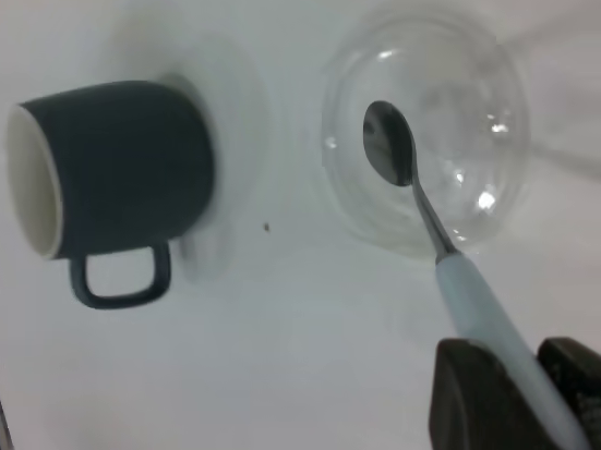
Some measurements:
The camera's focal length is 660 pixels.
- the mug breadth: 0.108 m
- the mug depth (from camera): 0.316 m
